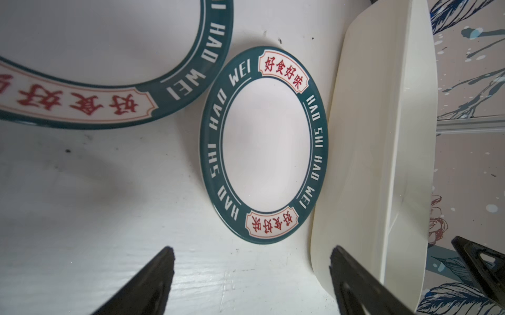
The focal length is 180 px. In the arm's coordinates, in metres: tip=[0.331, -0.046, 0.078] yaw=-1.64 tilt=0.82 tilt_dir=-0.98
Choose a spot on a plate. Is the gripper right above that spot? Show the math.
Plate: pixel (263, 129)
Where the gripper would land: (196, 220)
Gap right in the picture ≈ 0.072 m
Gap up in the picture ≈ 0.075 m
Picture right, in the arm's axes = (cos(yaw), sin(yaw)) = (cos(-1.64), sin(-1.64)) = (-0.069, -0.998)
Picture up, in the arm's axes = (-sin(yaw), cos(yaw)) = (0.998, -0.069)
Move = gap right × picture right + gap up × picture up = 0.072 × (-0.069, -0.998) + 0.075 × (0.998, -0.069) = (0.070, -0.077) m
New position = tip + move = (0.331, -0.046) + (0.070, -0.077) = (0.401, -0.123) m
Length of the move = √(0.070² + (-0.077)²) = 0.104 m
Lined up (within 0.02 m)? 0.104 ≥ 0.02, so no
